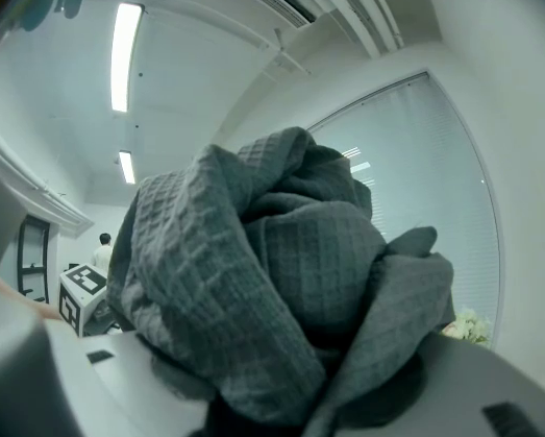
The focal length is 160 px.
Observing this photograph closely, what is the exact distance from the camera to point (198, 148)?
9.285ft

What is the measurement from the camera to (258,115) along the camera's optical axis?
80.38 inches

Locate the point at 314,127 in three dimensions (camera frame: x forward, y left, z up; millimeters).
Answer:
(1257, -351, 793)

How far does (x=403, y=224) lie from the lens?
0.683 m

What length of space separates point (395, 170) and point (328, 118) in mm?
722

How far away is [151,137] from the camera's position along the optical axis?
89.99 inches

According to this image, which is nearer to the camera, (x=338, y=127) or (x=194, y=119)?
(x=338, y=127)

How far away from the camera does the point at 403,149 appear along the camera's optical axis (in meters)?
0.713

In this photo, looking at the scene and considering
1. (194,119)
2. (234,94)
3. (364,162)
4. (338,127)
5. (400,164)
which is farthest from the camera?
(194,119)

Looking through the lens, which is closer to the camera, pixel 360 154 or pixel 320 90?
pixel 360 154

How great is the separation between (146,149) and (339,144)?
3.333 m

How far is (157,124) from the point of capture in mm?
2094

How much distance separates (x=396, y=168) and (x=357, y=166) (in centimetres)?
24.8

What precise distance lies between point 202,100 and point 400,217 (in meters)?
2.625

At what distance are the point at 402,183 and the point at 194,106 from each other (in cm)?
264.6

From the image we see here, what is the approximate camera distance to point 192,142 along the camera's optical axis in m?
2.640

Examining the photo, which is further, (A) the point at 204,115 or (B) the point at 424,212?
(A) the point at 204,115

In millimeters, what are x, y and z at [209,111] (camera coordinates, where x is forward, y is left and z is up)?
(2070, 934, 1610)

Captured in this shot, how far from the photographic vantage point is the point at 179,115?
2038mm

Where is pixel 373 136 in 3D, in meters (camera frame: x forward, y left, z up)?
(0.867, -0.647, 0.553)

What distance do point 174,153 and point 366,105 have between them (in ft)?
10.779

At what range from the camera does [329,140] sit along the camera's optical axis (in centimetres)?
113.7

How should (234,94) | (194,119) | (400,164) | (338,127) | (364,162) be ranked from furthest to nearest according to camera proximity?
(194,119) > (234,94) > (338,127) > (364,162) > (400,164)
